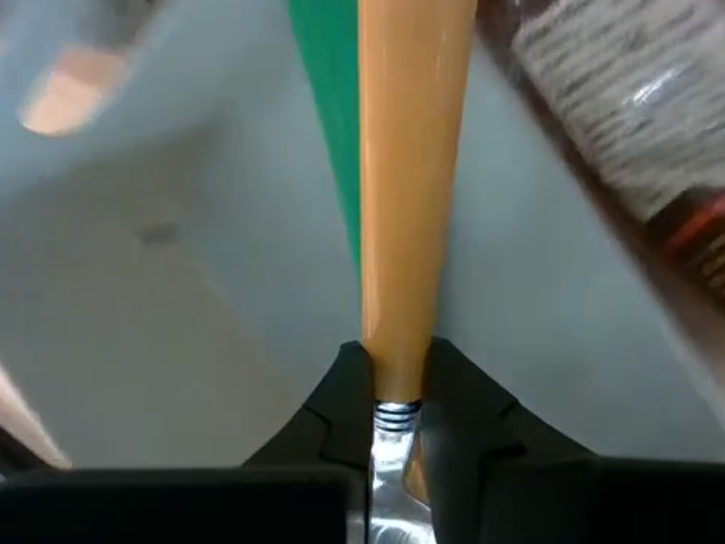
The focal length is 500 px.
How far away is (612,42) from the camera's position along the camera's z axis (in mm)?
124

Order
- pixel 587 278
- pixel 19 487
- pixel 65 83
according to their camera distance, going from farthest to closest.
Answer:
pixel 65 83
pixel 587 278
pixel 19 487

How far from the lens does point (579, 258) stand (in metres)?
0.142

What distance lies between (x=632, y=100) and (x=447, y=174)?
0.235ft

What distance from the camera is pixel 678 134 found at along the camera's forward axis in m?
0.119

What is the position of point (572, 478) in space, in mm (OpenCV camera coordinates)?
(17, 17, 40)

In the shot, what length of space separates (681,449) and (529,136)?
0.101 meters

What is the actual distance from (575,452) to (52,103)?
8.99 inches

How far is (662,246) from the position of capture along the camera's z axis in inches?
4.85

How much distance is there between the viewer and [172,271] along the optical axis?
0.623 ft

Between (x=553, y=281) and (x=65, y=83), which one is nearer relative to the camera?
(x=553, y=281)

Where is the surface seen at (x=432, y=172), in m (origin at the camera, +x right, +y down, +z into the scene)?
(0.011, -0.016, 0.080)

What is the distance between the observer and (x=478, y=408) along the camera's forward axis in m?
0.074

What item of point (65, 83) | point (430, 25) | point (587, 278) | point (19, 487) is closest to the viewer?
point (19, 487)

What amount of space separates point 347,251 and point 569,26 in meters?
0.088

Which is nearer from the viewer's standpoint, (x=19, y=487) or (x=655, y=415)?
(x=19, y=487)

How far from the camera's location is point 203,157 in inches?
6.87

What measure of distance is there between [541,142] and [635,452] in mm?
97

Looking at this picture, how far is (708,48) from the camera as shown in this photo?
4.49 inches

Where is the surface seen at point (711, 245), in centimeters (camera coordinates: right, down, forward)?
(7.9, -0.6, 11.4)

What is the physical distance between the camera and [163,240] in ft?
0.617

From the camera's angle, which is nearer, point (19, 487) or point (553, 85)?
point (19, 487)
